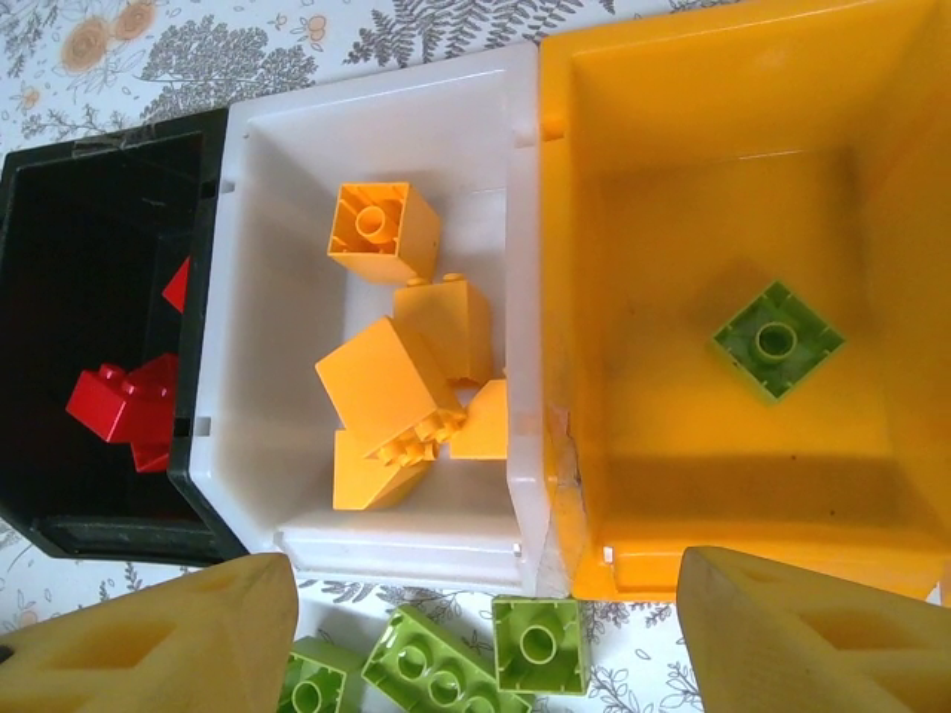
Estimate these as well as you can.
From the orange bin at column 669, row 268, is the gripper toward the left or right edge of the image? left
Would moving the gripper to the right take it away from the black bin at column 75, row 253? yep
